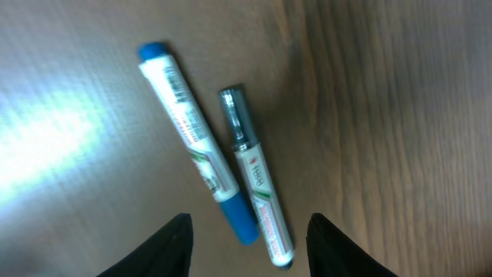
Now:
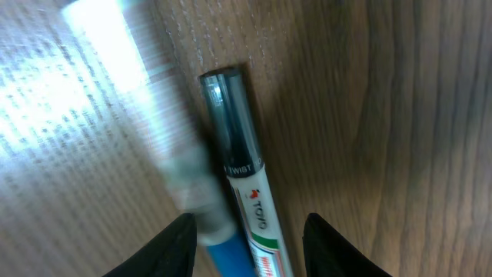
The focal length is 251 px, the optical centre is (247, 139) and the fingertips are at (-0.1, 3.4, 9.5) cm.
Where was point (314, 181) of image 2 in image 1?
[293, 156]
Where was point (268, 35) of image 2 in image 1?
[256, 68]
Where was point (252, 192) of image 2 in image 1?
[250, 159]
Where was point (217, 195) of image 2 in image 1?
[227, 167]
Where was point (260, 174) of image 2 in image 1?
[256, 147]
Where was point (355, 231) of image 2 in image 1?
[327, 193]
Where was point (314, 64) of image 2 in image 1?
[284, 81]
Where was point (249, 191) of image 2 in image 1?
[249, 159]
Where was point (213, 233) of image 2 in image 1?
[225, 191]
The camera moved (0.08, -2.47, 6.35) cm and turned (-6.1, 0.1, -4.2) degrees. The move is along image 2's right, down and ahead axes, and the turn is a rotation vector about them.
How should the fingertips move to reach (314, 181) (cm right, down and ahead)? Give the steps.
Same point in image 1: (293, 156)
Lens distortion: small
Without the rotation = (293, 156) rotated by (6.1, -0.1, 4.2) degrees = (292, 133)
Disparity in y = 133 - 181 = -48 px
Pixels from centre = 133 - 139 = -6 px
Depth = (focal length * move down - pixels from centre * move ahead) / disparity = (251 * (-2.47) - (-6) * 6.35) / (-48) = (-619.97 - (-38.1)) / (-48) = -581.87 / (-48) = 12.1 cm
Right of the camera = (x - centre x) * depth / focal length = (314 - 247) * 12.1 / 251 = 3.2 cm
Down from the camera = (y - centre y) * depth / focal length = (181 - 139) * 12.1 / 251 = 2.0 cm
Offset = (right, down, depth) - fingertips = (3.2, 2.0, 12.1) - (-0.1, 3.4, 9.5) = (3.3, -1.4, 2.6) cm
Would the fingertips close on that exact spot? no
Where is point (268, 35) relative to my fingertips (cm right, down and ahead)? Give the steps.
Same point in image 1: (256, 68)
Lens distortion: small
Without the rotation = (256, 68) rotated by (6.1, -0.1, 4.2) degrees = (262, 39)
Disparity in x = 262 - 268 = -6 px, too small to triangulate
Depth by eye: about 9.2 cm
Right of the camera = (x - centre x) * depth / focal length = (268 - 247) * 9.2 / 251 = 0.8 cm
Down from the camera = (y - centre y) * depth / focal length = (35 - 139) * 9.2 / 251 = -3.8 cm
Offset = (right, down, depth) - fingertips = (0.8, -3.8, 9.2) - (-0.1, 3.4, 9.5) = (0.9, -7.2, -0.3) cm
Would the fingertips close on that exact spot? no
